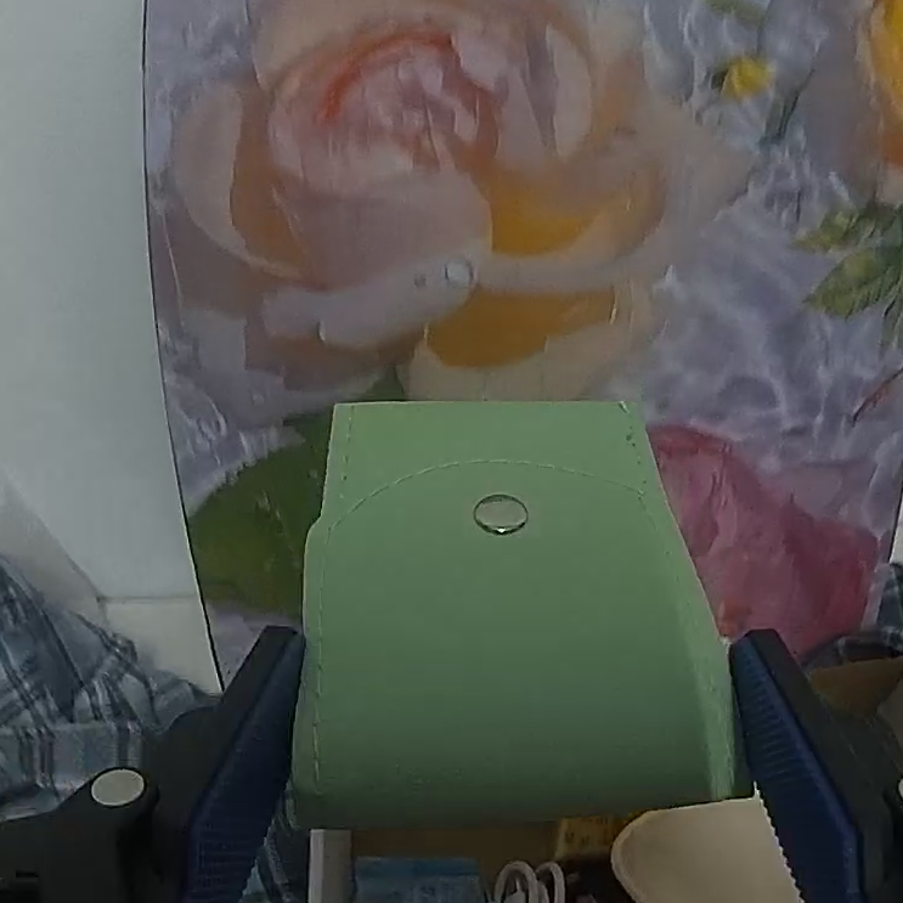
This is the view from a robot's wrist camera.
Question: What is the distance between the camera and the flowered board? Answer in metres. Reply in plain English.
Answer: By my estimate, the flowered board is 0.241 m from the camera.

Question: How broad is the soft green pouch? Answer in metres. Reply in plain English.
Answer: The width of the soft green pouch is 0.065 m.

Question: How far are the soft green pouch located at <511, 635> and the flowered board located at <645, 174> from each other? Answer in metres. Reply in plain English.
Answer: The distance of the soft green pouch located at <511, 635> from the flowered board located at <645, 174> is about 0.182 m.

